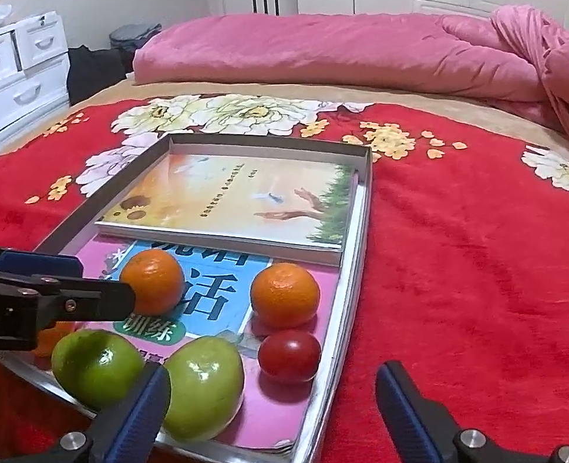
depth at the rolled pink quilt at (338, 48) = 65 cm
distant one of the spot at (60, 216), the spot at (92, 459) = the spot at (60, 216)
less depth (the spot at (496, 77) vs the spot at (134, 236)) = the spot at (134, 236)
depth at the spot at (47, 124) = 60 cm
further back: the spot at (481, 333) or the spot at (156, 108) = the spot at (156, 108)
3D dist the rolled pink quilt at (338, 48) to the spot at (47, 124) = 61 cm
